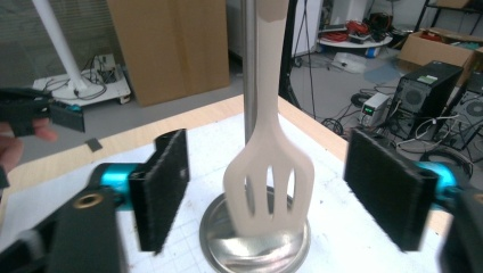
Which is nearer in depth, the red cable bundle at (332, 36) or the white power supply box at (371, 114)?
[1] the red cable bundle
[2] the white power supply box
[2]
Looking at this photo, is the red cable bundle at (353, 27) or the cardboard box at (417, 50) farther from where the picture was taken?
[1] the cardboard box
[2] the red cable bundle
[2]
